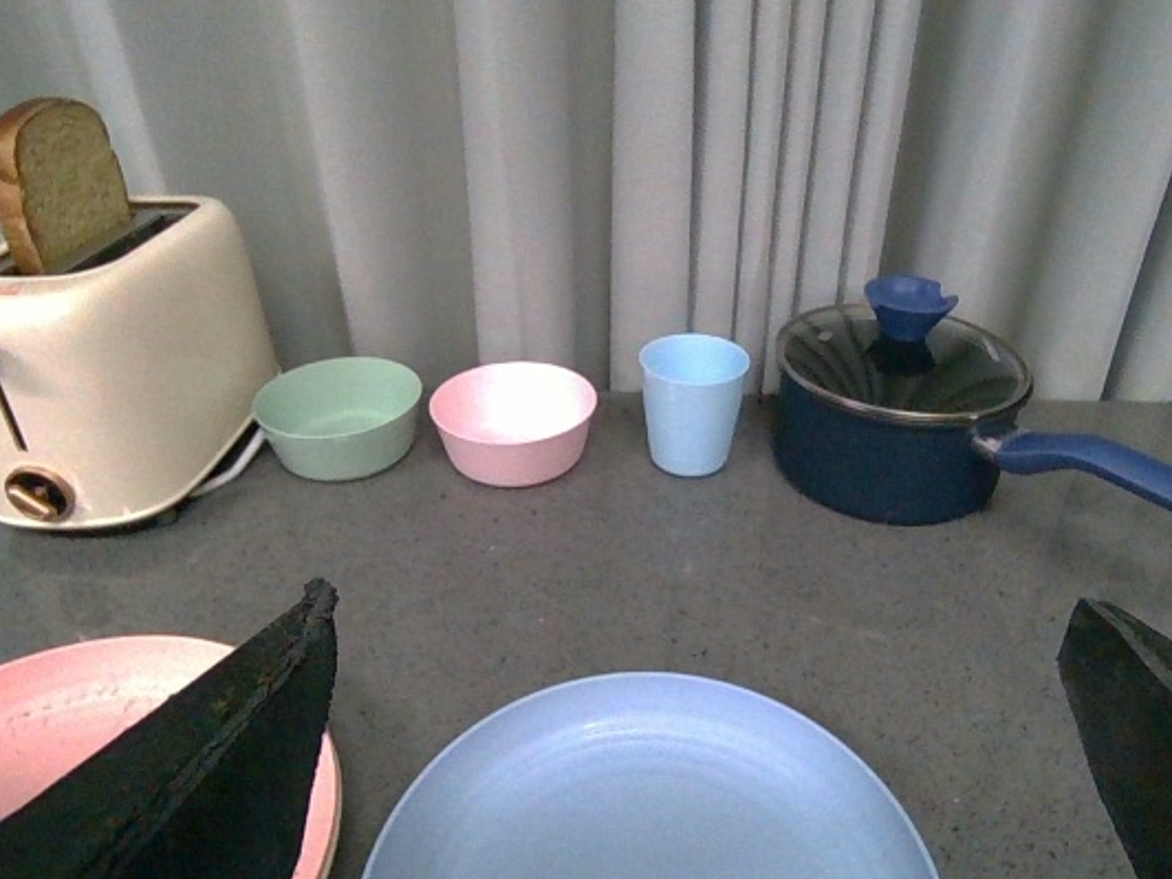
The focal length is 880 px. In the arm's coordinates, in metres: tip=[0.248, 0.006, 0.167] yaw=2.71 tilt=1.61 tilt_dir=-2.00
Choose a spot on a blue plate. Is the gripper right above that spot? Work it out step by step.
Blue plate: at (655, 825)
Spot straight below the gripper: below the image
Offset right in the image ≈ -0.001 m
Offset up in the image ≈ 0.178 m
Image right, in the arm's axes = (cos(yaw), sin(yaw)) = (cos(2.71), sin(2.71)) = (-0.908, 0.418)
Image up, in the arm's axes = (-sin(yaw), cos(yaw)) = (-0.418, -0.908)
Move = offset right * image right + offset up * image up = -0.001 * (-0.908, 0.418) + 0.178 * (-0.418, -0.908) = (-0.073, -0.162) m
Goal = tip + move = (0.248, 0.006) + (-0.073, -0.162) = (0.175, -0.156) m
Length of the move = sqrt((-0.073)^2 + (-0.162)^2) = 0.178 m
Lined up (within 0.02 m)? 0.178 >= 0.02, so no
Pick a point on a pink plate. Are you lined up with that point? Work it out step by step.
Pink plate: at (27, 725)
Spot straight below the gripper: below the image
Offset right in the image ≈ -0.292 m
Offset up in the image ≈ 0.213 m
Image right, in the arm's axes = (cos(yaw), sin(yaw)) = (cos(2.71), sin(2.71)) = (-0.908, 0.418)
Image up, in the arm's axes = (-sin(yaw), cos(yaw)) = (-0.418, -0.908)
Move = offset right * image right + offset up * image up = -0.292 * (-0.908, 0.418) + 0.213 * (-0.418, -0.908) = (0.176, -0.315) m
Goal = tip + move = (0.248, 0.006) + (0.176, -0.315) = (0.424, -0.309) m
Length of the move = sqrt(0.176^2 + (-0.315)^2) = 0.361 m
Lined up (within 0.02 m)? 0.361 >= 0.02, so no
